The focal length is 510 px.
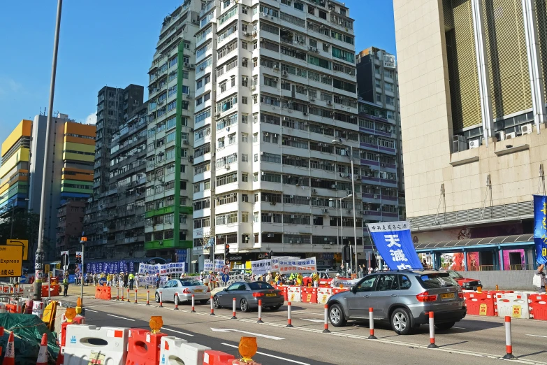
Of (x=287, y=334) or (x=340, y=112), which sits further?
(x=340, y=112)

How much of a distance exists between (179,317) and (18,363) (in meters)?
10.6

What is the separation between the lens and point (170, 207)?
72688 millimetres

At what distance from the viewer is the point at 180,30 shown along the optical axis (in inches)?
3123

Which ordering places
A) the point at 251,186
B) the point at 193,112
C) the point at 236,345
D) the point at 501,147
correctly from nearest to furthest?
1. the point at 236,345
2. the point at 501,147
3. the point at 251,186
4. the point at 193,112

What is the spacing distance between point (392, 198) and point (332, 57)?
2287cm

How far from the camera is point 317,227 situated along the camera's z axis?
217ft

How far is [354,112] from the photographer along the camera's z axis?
73.8 metres

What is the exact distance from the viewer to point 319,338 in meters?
13.0

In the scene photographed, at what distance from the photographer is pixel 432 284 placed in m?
13.1

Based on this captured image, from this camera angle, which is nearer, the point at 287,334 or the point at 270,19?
the point at 287,334

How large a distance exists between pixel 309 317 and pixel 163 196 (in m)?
58.9

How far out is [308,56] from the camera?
229 feet

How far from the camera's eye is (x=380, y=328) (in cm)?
1459

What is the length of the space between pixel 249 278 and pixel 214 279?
2.79 m

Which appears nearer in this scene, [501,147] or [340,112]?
[501,147]

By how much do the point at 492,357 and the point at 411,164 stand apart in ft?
135

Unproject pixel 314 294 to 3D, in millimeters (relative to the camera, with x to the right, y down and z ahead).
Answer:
(2128, 5789, 26359)

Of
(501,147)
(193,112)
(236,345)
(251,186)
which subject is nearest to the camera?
(236,345)

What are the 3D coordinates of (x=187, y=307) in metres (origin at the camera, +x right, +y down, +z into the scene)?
(-4.22, 6.13, 25.09)

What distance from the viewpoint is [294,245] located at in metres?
62.9

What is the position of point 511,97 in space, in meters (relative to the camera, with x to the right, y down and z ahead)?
(20.21, -7.22, 43.44)

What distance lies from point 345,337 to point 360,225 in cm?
5915
